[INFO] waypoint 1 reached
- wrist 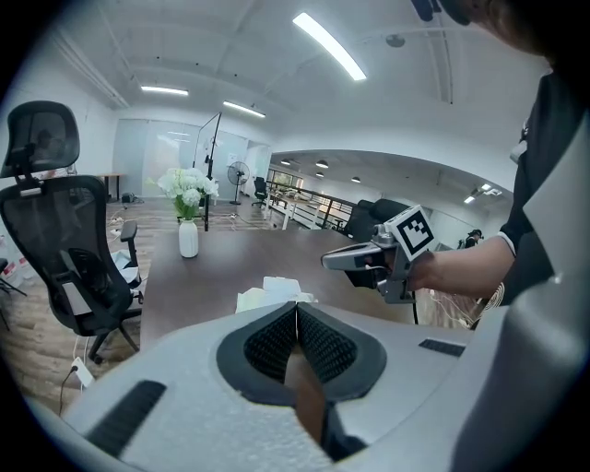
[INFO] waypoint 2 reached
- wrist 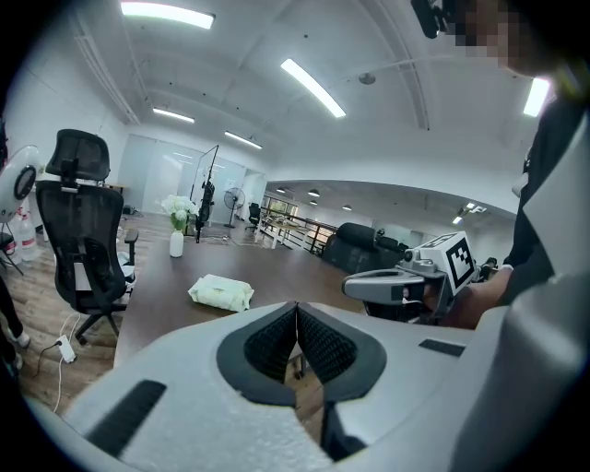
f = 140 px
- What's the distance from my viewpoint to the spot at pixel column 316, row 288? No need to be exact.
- 67 centimeters
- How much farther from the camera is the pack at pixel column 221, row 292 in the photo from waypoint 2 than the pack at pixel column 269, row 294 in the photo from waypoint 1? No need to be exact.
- 7 centimeters
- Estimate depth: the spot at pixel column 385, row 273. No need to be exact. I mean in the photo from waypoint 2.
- 20 centimeters
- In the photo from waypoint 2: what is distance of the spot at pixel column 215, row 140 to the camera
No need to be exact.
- 395 centimeters
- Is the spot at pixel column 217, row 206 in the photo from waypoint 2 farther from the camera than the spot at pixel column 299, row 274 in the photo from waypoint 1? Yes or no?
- yes
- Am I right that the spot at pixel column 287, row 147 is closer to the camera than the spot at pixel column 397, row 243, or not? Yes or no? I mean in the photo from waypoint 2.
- no
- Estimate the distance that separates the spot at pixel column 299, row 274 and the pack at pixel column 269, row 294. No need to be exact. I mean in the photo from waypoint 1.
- 20 centimeters
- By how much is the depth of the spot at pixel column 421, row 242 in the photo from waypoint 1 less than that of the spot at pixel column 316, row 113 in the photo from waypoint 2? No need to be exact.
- 268 centimeters
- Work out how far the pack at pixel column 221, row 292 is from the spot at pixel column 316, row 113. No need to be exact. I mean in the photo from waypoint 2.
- 411 centimeters
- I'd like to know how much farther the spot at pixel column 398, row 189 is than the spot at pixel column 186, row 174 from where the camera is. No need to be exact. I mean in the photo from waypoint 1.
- 273 centimeters
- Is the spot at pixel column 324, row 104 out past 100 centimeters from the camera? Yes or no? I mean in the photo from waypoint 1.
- yes
